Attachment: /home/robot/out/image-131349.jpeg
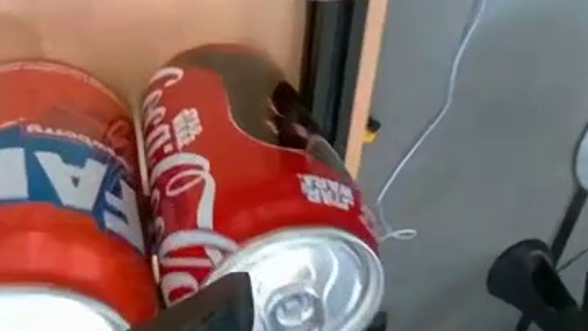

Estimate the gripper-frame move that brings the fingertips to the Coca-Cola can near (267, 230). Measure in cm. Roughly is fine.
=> Left: 3 centimeters; up: 0 centimeters; forward: 3 centimeters
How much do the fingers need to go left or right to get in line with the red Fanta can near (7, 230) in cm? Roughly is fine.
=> Left: 9 centimeters
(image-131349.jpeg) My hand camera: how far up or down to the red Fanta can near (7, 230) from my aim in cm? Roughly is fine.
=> Up: 1 centimeter
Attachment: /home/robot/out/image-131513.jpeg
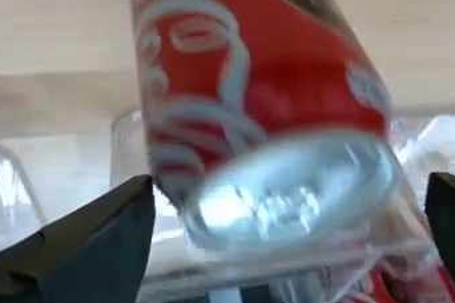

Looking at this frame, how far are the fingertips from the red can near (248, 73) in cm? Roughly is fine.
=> About 3 centimeters
